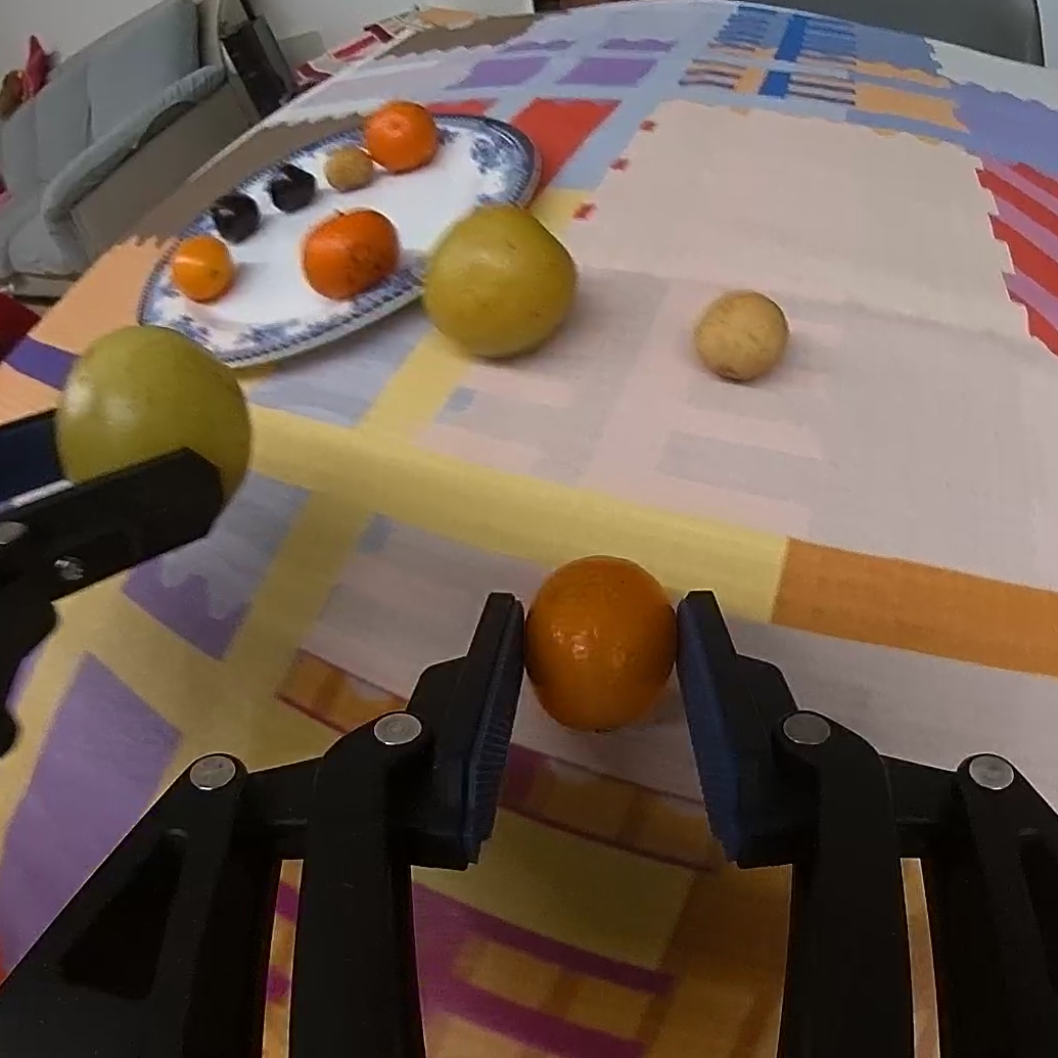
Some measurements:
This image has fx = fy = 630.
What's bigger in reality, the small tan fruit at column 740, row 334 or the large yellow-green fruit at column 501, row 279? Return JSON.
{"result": "large yellow-green fruit"}
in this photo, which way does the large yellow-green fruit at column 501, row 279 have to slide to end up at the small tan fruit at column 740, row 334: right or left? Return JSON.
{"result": "right"}
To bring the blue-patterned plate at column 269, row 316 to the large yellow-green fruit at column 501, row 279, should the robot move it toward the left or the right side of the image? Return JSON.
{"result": "right"}
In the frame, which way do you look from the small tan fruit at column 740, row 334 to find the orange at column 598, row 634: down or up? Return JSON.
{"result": "down"}
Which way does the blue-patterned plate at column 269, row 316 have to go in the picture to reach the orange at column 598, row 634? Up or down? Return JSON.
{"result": "down"}
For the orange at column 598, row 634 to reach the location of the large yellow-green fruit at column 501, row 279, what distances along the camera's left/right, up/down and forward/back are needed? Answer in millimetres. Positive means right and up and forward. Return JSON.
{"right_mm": -29, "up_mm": 82, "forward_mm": 76}
